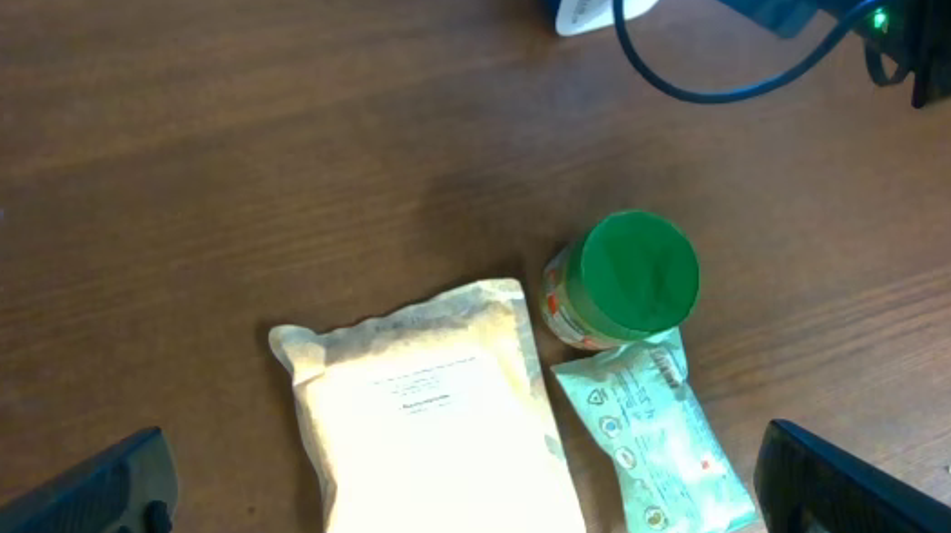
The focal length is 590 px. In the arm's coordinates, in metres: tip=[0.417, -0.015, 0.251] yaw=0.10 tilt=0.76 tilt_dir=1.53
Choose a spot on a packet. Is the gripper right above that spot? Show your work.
Packet: at (425, 414)
Spot straight below the gripper: (408, 436)
Gap right in the image: about 0.008 m
Gap up in the image: about 0.012 m
Image right, in the arm's axes = (cos(yaw), sin(yaw)) = (cos(0.10), sin(0.10)) = (0.995, 0.100)
Image up, in the arm's axes = (-sin(yaw), cos(yaw)) = (-0.100, 0.995)
Move = gap right * image right + gap up * image up = 0.008 * (0.995, 0.100) + 0.012 * (-0.100, 0.995) = (0.007, 0.013) m
New position = tip + move = (0.417, -0.015) + (0.007, 0.013) = (0.424, -0.002) m
Length of the move = sqrt(0.007^2 + 0.013^2) = 0.015 m
Lined up (within 0.02 m)? 0.015 < 0.02, so yes
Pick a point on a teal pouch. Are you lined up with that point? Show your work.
Teal pouch: at (688, 503)
Spot straight below the gripper: (408, 436)
Gap right in the image: about 0.153 m
Gap up in the image: about -0.033 m
Image right, in the arm's axes = (cos(yaw), sin(yaw)) = (cos(0.10), sin(0.10)) = (0.995, 0.100)
Image up, in the arm's axes = (-sin(yaw), cos(yaw)) = (-0.100, 0.995)
Move = gap right * image right + gap up * image up = 0.153 * (0.995, 0.100) + (-0.033) * (-0.100, 0.995) = (0.156, -0.018) m
New position = tip + move = (0.417, -0.015) + (0.156, -0.018) = (0.573, -0.033) m
Length of the move = sqrt(0.156^2 + (-0.018)^2) = 0.157 m
Lined up (within 0.02 m)? 0.157 >= 0.02, so no
